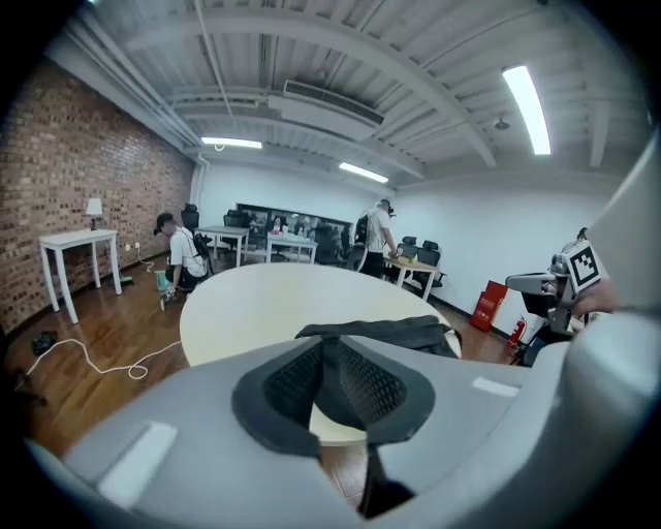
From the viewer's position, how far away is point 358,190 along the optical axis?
15.708ft

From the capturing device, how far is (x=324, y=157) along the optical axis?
3.78 meters

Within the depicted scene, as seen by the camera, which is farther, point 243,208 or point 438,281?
point 243,208

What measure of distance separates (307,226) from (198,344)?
15.274 feet

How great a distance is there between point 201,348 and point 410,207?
15.044 ft

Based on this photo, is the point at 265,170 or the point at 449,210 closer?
the point at 449,210

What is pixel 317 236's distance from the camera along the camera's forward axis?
319.8 centimetres

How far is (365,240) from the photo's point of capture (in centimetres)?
218.1

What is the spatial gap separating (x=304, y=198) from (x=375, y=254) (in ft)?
10.41

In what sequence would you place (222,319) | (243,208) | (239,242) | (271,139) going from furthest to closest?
(243,208) > (271,139) > (239,242) > (222,319)

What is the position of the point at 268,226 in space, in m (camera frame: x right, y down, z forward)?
(-1.866, -1.062, 4.348)

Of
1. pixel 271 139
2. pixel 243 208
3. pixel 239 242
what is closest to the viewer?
pixel 239 242

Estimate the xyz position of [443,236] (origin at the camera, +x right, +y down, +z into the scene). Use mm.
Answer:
(2403, -574, 2908)

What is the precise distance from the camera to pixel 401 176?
3990mm

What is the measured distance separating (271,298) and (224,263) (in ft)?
10.64

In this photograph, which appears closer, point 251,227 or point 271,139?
point 271,139

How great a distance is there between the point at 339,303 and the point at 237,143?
136.13 inches

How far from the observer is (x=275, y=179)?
12.979ft

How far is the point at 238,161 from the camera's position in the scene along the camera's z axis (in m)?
3.44

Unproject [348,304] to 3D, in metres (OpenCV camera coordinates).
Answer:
(0.066, 0.161, 0.592)

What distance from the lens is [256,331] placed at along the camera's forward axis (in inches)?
13.74

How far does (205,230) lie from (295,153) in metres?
2.98

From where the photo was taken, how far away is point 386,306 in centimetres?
62.6
